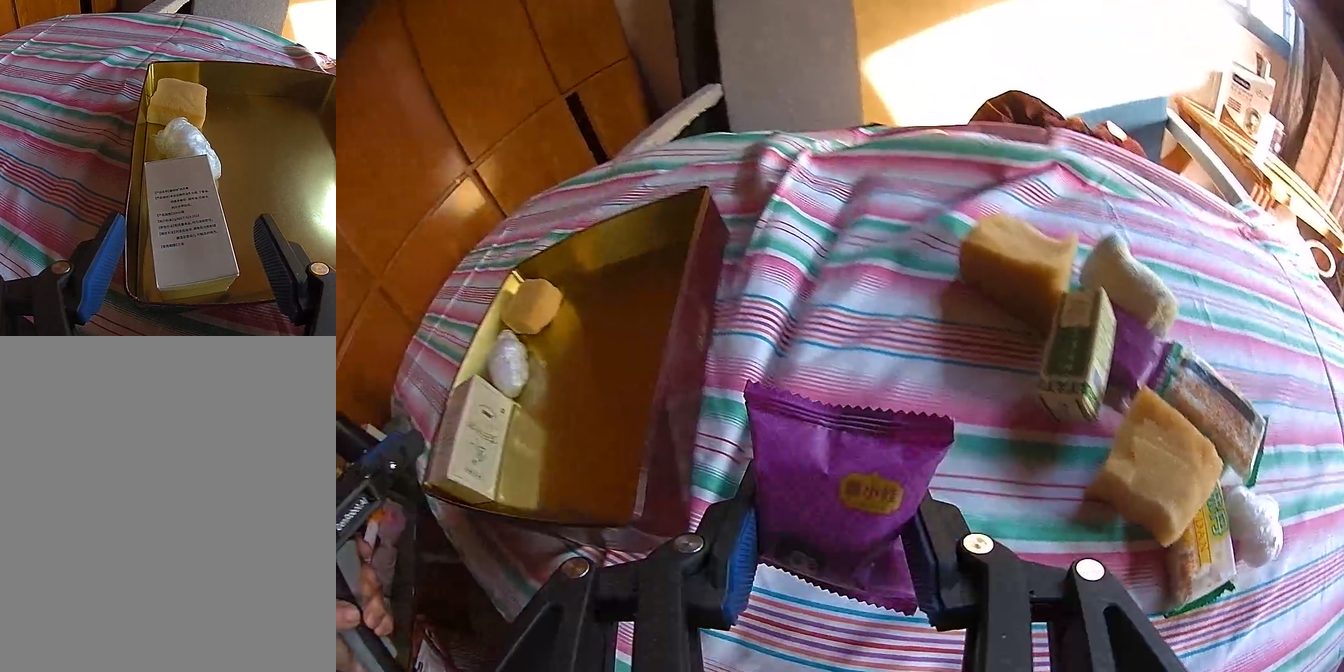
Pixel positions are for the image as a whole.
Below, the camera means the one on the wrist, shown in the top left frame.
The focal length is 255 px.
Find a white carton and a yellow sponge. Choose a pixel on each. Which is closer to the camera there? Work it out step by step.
White carton: pixel (190, 220), depth ≈ 16.0 cm
Yellow sponge: pixel (180, 105), depth ≈ 27.8 cm
Compare the depths: 16.0 < 27.8
Answer: white carton
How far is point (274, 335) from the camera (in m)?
0.15
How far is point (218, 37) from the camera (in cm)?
48.1
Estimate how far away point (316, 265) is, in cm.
7.3
